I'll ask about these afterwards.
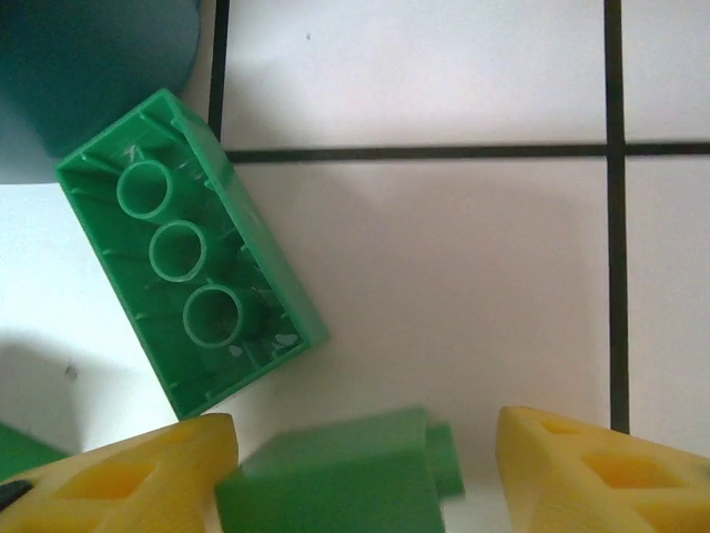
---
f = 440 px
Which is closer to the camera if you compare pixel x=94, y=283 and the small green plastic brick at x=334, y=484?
The small green plastic brick at x=334, y=484.

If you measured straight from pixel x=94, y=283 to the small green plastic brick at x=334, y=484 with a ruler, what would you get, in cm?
8.8 cm.

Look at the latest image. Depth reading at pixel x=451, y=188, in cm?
10.6 cm.

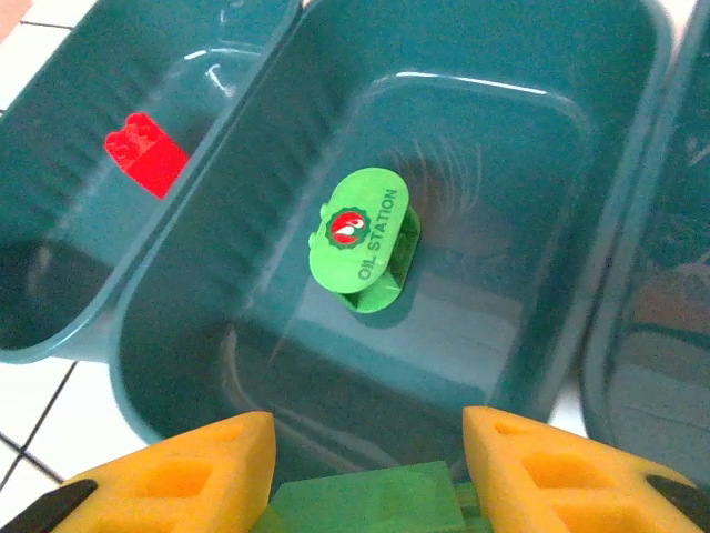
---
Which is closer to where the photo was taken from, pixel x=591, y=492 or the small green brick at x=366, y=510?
Pixel x=591, y=492.

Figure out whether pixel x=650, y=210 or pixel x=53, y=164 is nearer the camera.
Pixel x=650, y=210.

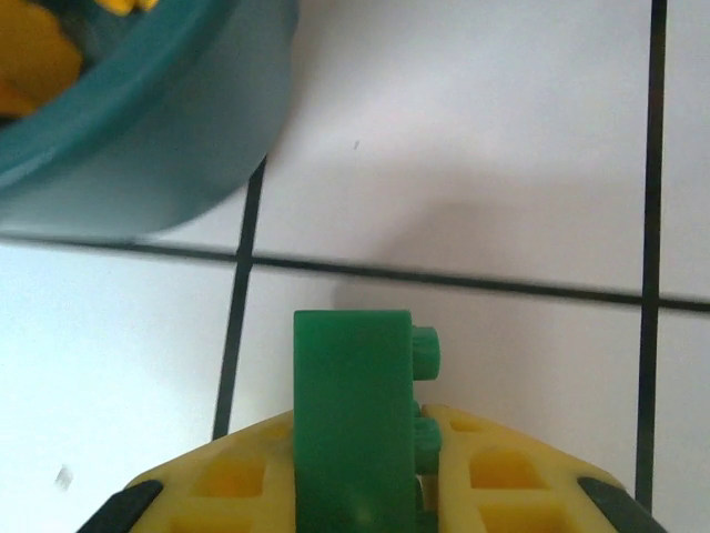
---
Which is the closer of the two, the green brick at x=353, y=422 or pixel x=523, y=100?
The green brick at x=353, y=422.

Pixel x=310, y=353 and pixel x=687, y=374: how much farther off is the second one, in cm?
3.5 cm.

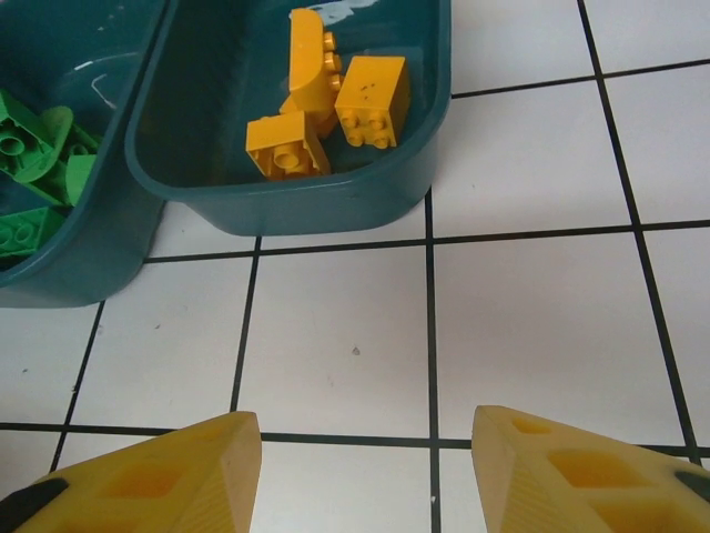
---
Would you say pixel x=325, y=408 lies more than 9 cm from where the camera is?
Yes.

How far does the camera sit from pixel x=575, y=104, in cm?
24.7 cm.

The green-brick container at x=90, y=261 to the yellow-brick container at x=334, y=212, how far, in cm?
13.2 cm.

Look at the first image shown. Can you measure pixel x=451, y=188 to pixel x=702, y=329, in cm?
6.3 cm.

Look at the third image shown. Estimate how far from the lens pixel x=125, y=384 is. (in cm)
10.8 cm.

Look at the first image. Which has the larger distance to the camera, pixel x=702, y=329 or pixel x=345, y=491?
Pixel x=702, y=329.

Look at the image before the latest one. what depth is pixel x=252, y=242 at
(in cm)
11.1 cm.

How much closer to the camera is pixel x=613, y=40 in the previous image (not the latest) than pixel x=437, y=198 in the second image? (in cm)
11.6 cm.

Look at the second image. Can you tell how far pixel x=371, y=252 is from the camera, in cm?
19.1 cm.

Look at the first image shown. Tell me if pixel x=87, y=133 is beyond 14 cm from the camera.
No.

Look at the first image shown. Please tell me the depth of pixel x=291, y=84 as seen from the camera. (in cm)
11.5 cm.

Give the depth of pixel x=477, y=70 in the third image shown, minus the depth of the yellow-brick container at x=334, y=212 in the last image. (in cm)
-10.1 cm.

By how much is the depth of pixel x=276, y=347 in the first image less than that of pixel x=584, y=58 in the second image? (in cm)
9.5 cm.

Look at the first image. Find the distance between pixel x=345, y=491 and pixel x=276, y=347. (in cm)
4.0 cm.

